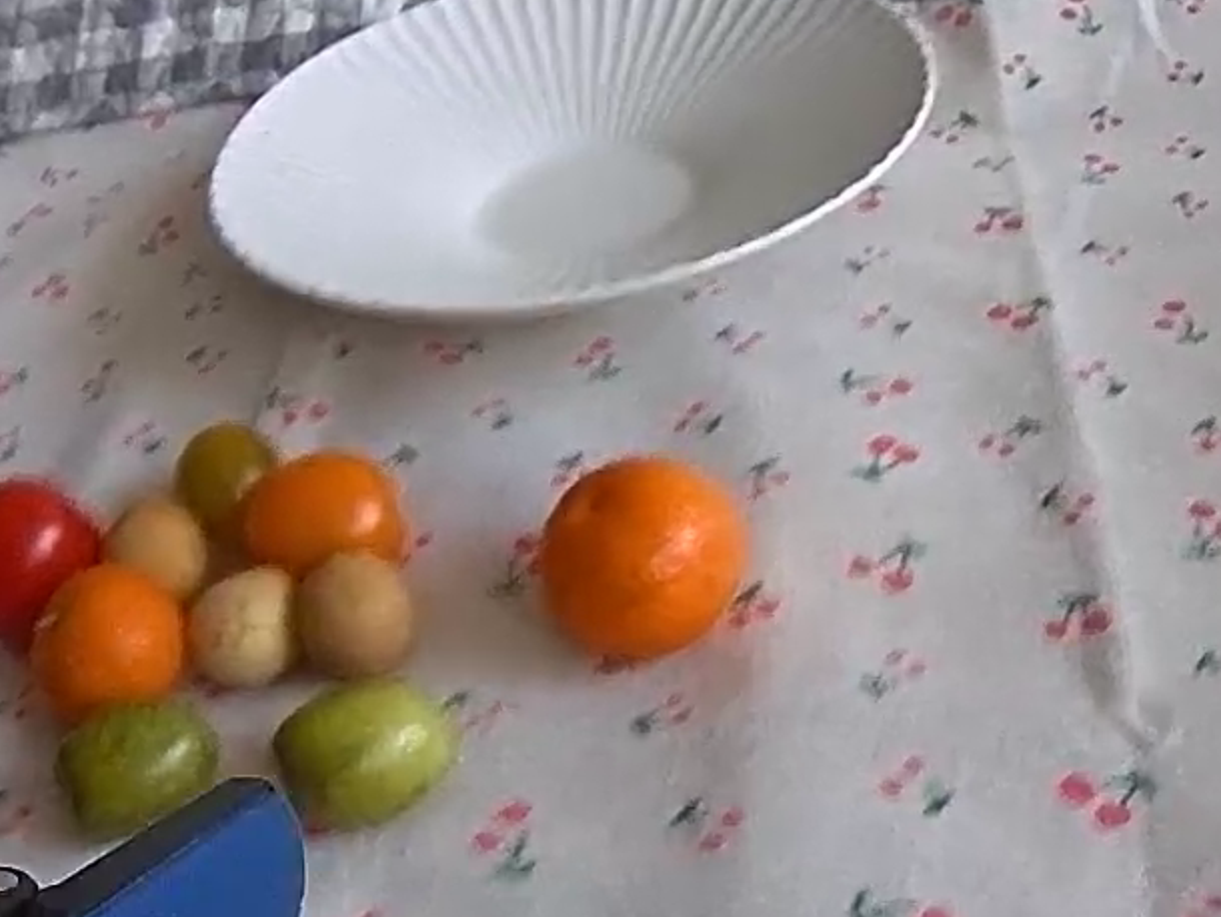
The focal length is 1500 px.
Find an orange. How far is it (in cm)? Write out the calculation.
Pixel: (639, 559)
Edge pixels: (543, 587), (746, 526)
Size in pixels = √((746 - 543)² + (587 - 526)²) = 212 px
Physical size ≈ 4.4 cm
Distance = focal length × physical size / size in pixels = 1500 × 4.4 / 212 = 31.1 cm
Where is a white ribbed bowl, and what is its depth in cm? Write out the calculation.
Pixel: (539, 143)
Edge pixels: (217, 230), (920, 40)
Size in pixels = √((920 - 217)² + (230 - 40)²) = 728 px
Physical size ≈ 21.4 cm
Distance = focal length × physical size / size in pixels = 1500 × 21.4 / 728 = 44.1 cm
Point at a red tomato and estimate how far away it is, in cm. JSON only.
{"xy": [27, 541], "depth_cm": 31.2}
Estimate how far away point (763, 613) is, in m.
0.314
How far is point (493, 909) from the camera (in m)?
0.261
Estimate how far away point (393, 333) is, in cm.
41.3
